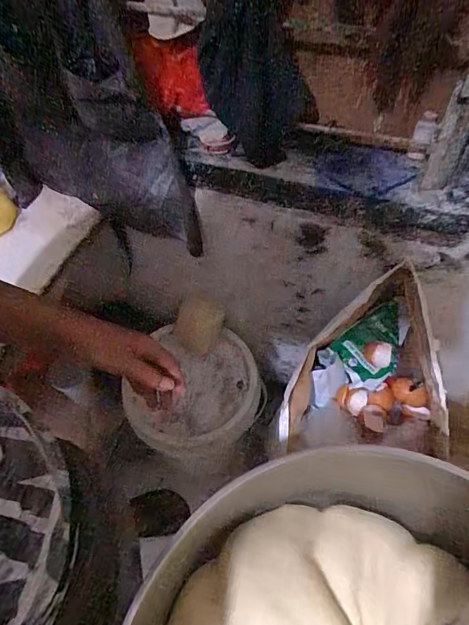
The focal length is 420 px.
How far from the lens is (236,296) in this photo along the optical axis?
983 mm

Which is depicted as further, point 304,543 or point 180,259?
point 180,259

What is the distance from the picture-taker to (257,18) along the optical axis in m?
0.48

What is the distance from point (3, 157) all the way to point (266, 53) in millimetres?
482

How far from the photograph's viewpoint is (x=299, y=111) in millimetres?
653

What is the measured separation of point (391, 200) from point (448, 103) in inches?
5.59

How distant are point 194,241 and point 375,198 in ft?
1.14

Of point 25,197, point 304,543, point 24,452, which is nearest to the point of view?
point 24,452

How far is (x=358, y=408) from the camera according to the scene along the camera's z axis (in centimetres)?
65.0

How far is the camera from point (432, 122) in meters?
0.61

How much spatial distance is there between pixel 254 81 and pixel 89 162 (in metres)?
0.30

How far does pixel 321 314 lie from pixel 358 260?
0.678 ft

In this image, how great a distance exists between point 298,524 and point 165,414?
41.9 cm

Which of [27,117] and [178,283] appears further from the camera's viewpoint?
[178,283]

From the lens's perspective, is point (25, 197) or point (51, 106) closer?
point (51, 106)

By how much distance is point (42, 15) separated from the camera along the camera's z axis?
536mm

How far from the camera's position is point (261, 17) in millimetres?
468

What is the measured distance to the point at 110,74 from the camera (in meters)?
0.59

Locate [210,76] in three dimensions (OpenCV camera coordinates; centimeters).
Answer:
(-4.0, -38.7, 68.0)

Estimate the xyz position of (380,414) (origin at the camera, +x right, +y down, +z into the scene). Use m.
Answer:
(0.227, 0.159, 0.644)

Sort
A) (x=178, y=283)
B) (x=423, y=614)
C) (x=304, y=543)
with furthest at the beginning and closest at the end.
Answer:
(x=178, y=283)
(x=304, y=543)
(x=423, y=614)

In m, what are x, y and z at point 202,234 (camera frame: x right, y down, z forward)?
(-0.063, -0.152, 0.813)

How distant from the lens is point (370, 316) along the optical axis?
69.6cm
